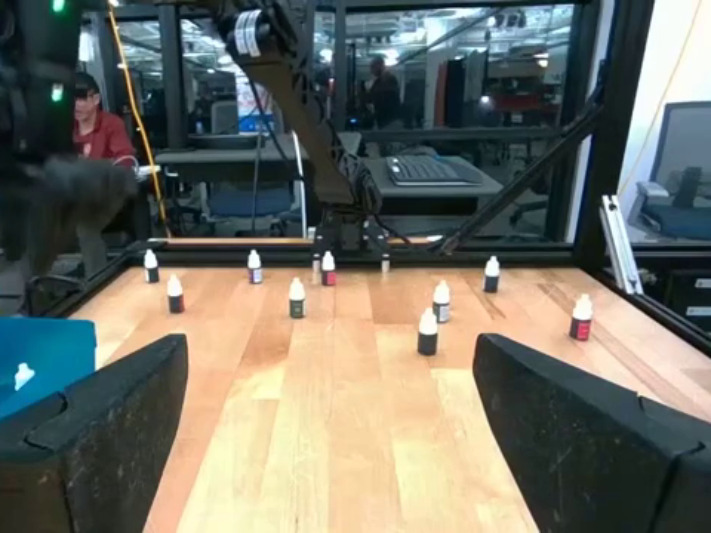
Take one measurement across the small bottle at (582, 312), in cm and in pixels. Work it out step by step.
True size ≈ 5.0 cm
Edge pixels: (578, 340), (586, 295)
Size in pixels = sqrt((586 - 578)^2 + (340 - 295)^2) = 46 px
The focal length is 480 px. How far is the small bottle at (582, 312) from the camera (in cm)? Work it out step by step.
Distance = focal length * true size / size in pixels = 480 * 5.0 / 46 = 52.2 cm
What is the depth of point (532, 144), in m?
2.47
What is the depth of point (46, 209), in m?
0.34
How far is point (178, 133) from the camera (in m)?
1.12
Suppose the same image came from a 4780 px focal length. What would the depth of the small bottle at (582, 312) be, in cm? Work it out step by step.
Distance = focal length * true size / size in pixels = 4780 * 5.0 / 46 = 519.6 cm
